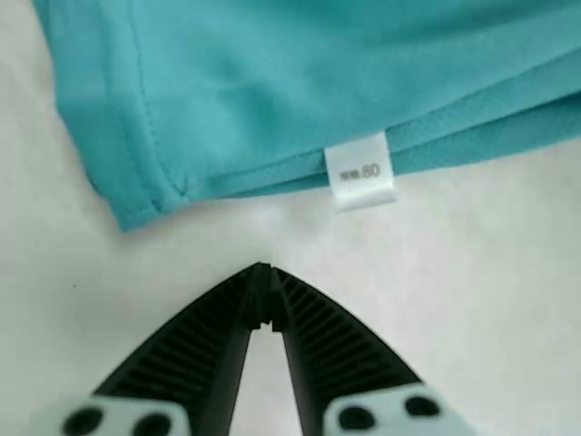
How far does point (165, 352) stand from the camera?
9.1 cm

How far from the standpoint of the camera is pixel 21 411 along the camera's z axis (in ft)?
0.473

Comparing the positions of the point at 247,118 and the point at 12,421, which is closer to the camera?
the point at 247,118

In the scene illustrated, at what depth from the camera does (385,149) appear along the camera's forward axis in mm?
100

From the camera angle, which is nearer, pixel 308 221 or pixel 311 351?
pixel 311 351

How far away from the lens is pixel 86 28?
102mm

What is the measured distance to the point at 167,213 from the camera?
4.46 inches

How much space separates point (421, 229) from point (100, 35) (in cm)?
9.8

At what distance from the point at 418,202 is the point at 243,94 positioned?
0.055 meters

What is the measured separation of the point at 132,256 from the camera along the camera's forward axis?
0.125 meters

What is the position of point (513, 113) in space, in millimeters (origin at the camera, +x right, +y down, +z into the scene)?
(55, -26, 101)

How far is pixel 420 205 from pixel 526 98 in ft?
0.118

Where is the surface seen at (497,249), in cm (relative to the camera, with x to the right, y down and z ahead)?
(5.9, 0.9, 11.7)

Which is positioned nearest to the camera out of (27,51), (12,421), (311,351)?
(311,351)

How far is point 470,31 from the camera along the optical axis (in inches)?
3.76

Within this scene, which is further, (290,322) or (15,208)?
(15,208)

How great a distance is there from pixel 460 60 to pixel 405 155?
0.025 metres

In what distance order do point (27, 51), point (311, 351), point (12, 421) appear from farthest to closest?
1. point (12, 421)
2. point (27, 51)
3. point (311, 351)

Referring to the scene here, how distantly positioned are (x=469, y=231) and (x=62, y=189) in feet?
0.388

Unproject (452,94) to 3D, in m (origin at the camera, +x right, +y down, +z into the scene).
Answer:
(0.038, -0.029, 0.097)

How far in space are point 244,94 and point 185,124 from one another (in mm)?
17

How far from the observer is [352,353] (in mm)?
90

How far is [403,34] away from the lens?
3.89 inches
